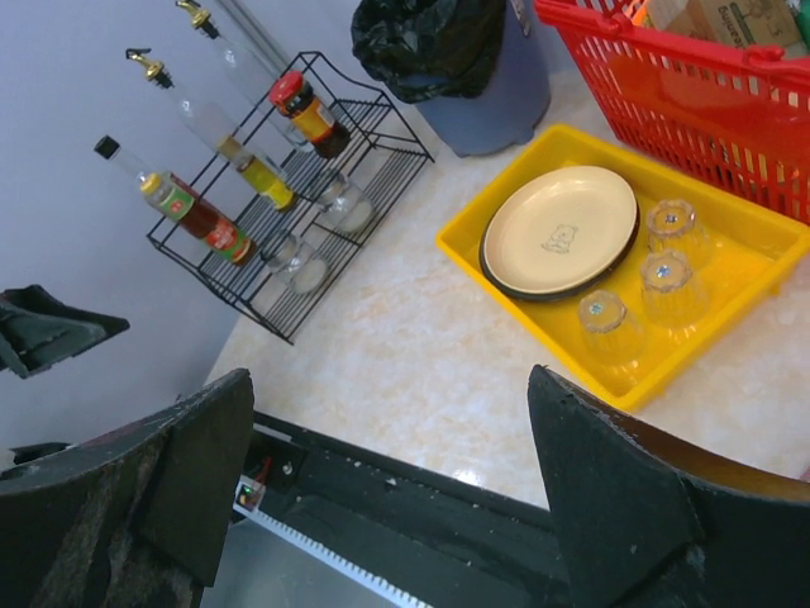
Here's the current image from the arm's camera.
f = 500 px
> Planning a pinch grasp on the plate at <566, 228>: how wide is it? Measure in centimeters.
About 20.5 cm
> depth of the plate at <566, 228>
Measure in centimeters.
About 65.5 cm
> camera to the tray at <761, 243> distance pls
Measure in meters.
About 0.508 m
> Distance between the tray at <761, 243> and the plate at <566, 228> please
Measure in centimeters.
About 21.8 cm
